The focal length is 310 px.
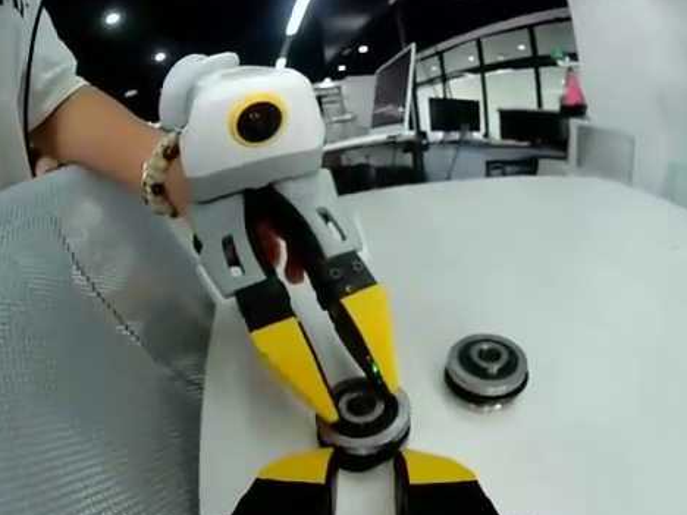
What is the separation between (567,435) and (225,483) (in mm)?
162

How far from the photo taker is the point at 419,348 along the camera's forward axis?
0.582 ft

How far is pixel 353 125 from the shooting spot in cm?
439.5

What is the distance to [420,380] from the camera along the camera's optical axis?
0.501 ft

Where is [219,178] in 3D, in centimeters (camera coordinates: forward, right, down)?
(14.2, -6.1, -4.0)

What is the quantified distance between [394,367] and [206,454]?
0.343ft

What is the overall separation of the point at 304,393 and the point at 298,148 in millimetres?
116

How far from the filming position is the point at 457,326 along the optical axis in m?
0.191

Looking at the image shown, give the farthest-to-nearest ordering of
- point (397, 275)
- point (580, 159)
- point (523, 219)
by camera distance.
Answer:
point (580, 159), point (523, 219), point (397, 275)

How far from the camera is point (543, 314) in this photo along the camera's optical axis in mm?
186

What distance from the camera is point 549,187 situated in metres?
0.596

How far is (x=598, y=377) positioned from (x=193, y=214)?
0.793 ft

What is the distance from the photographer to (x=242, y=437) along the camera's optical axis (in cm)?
13.1

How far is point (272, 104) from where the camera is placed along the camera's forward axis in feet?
0.426

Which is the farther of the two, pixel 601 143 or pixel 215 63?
pixel 601 143

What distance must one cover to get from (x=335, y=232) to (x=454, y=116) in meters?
2.842

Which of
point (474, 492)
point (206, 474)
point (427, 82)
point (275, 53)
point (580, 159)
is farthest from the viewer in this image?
point (427, 82)

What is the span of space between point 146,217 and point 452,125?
9.179ft

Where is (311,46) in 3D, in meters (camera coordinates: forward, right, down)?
(3.868, -0.525, -3.196)

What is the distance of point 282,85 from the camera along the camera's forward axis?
5.06 inches

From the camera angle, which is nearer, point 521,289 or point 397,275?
point 521,289

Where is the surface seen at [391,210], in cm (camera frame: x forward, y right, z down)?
(47.5, 7.3, -7.4)

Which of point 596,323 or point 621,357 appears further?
point 596,323
